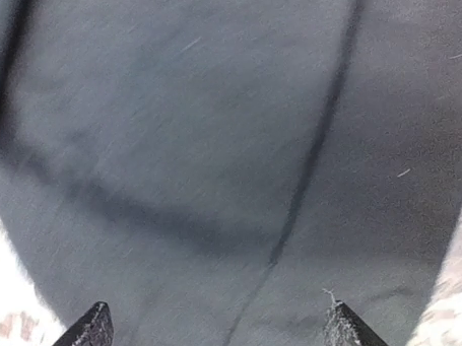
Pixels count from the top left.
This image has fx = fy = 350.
In the approach direction, what's the distance between the fingertips and the black cloth at 234,93 in millimetres? Roughly is fine. Answer in a sentence.

Depth-wise, along the approach, the black cloth at 234,93 lies in front of the fingers by 124 millimeters.

To center the black cloth at 234,93 on the gripper's axis, what sideways and vertical motion is required in millimetres? Roughly is fine. Answer in a sentence.

Aligning the claw with the black cloth at 234,93 in the gripper's own frame takes 8 millimeters right and 30 millimeters up.

